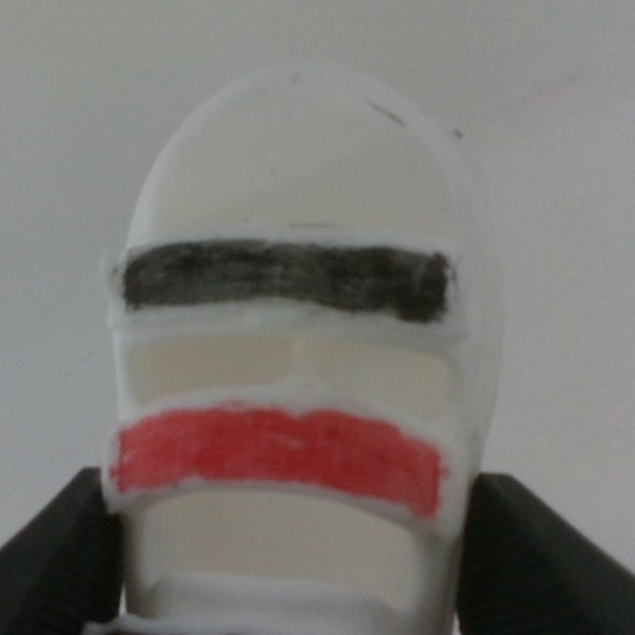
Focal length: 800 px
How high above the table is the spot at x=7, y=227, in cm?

0 cm.

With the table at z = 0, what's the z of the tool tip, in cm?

12 cm.

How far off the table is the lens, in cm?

23 cm.

